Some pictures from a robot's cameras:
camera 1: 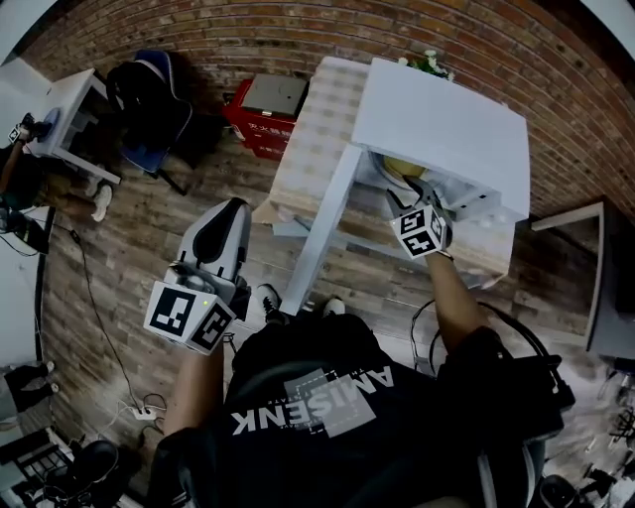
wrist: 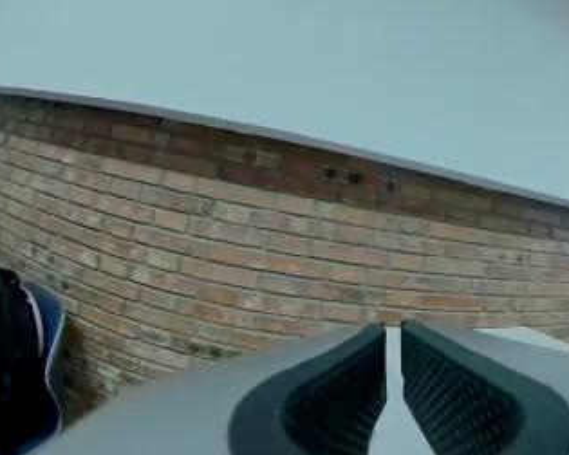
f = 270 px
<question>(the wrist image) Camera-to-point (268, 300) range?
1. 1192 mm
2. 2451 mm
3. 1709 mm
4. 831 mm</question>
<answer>4</answer>
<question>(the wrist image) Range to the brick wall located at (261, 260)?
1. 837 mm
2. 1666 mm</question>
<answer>1</answer>
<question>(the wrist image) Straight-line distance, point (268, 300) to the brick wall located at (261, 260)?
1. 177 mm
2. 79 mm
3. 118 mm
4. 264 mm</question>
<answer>3</answer>
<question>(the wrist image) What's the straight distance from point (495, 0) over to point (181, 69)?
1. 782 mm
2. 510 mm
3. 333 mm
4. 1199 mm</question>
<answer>4</answer>
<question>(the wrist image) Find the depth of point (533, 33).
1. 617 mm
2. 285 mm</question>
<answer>1</answer>
